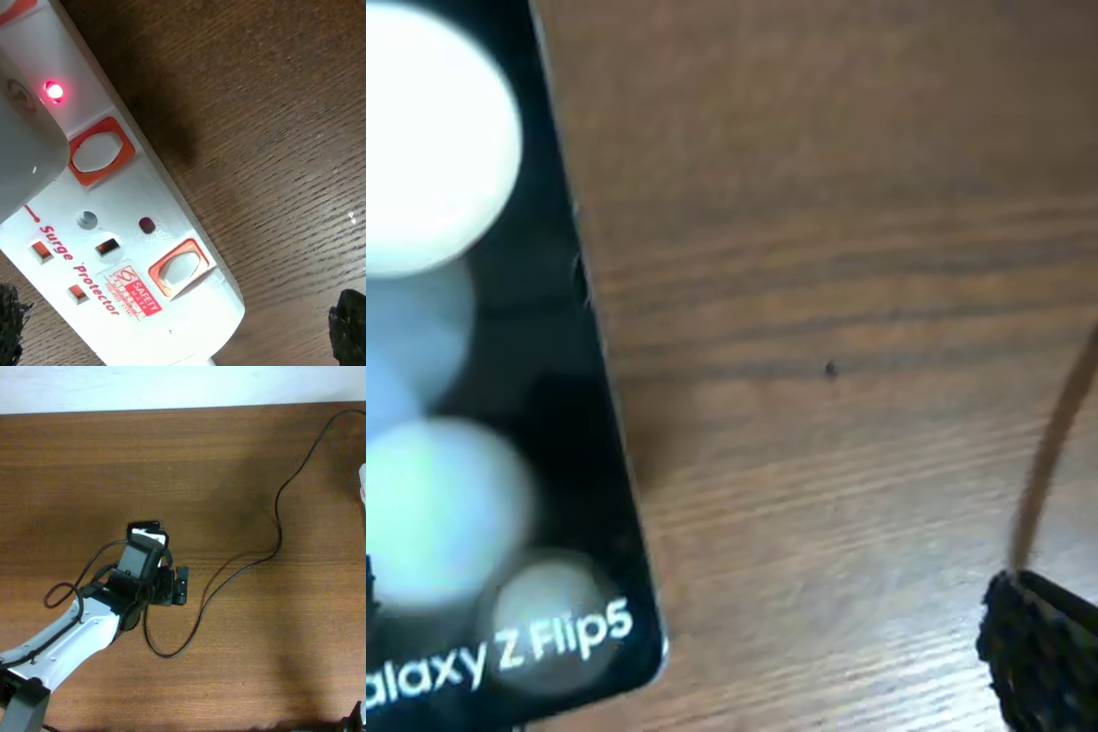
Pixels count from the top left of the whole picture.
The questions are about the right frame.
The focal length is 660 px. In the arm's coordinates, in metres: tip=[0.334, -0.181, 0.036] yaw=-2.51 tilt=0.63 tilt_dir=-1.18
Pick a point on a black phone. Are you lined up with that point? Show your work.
Black phone: at (389, 348)
Going straight down, the gripper lands at: (654, 564)
Gap right in the picture ≈ -0.053 m
Gap up in the picture ≈ 0.041 m
Picture right, in the arm's axes = (cos(yaw), sin(yaw)) = (cos(-2.51), sin(-2.51)) = (-0.807, -0.590)
Picture up, in the arm's axes = (-sin(yaw), cos(yaw)) = (0.590, -0.807)
Move = gap right · picture right + gap up · picture up = -0.053 · (-0.807, -0.590) + 0.041 · (0.590, -0.807) = (0.067, -0.002) m
Target = tip + move = (0.334, -0.181) + (0.067, -0.002) = (0.401, -0.183) m
Length of the move = √(0.067² + (-0.002)²) = 0.067 m
Lined up (within 0.02 m)? 0.067 ≥ 0.02, so no
